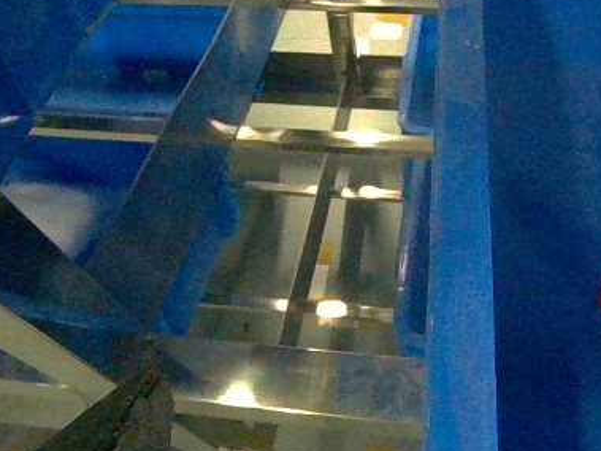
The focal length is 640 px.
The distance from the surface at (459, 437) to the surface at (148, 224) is 296 mm.
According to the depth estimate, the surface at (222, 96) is 532 mm from the camera.
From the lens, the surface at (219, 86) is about 523 mm away.
